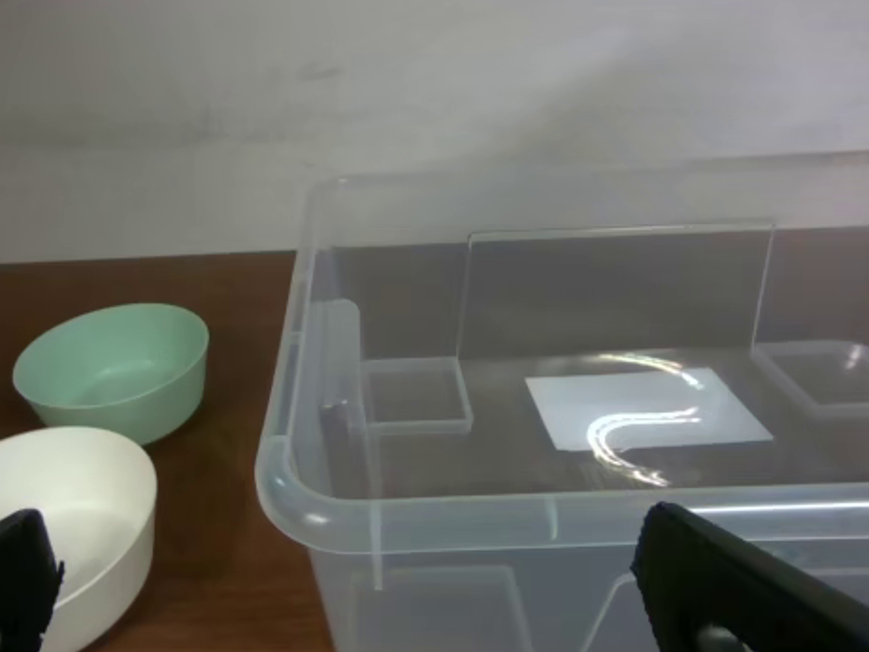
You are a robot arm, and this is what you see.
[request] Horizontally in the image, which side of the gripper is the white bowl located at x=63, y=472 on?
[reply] Left.
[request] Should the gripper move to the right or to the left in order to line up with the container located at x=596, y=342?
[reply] Right.
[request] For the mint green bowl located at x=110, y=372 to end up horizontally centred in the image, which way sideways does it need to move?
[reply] Right.
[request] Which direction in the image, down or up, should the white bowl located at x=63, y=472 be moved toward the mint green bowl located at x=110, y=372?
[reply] Up.
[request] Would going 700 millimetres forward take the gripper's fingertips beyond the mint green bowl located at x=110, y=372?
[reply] Yes.
